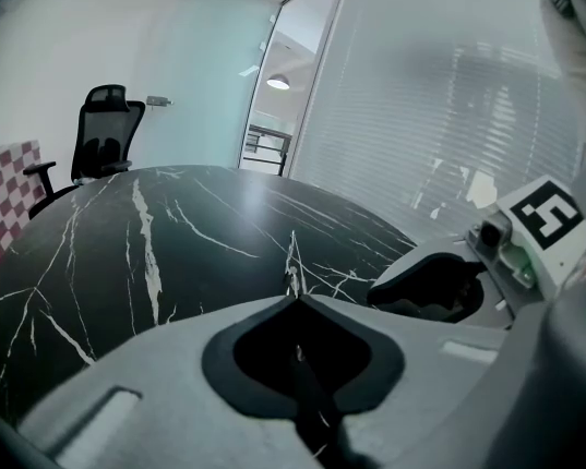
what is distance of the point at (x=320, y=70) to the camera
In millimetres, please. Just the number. 615
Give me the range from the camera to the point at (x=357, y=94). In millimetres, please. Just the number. 520
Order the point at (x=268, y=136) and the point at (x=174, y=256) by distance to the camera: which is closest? point at (x=174, y=256)
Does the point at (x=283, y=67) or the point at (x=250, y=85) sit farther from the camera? point at (x=283, y=67)
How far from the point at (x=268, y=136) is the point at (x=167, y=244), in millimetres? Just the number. 2289
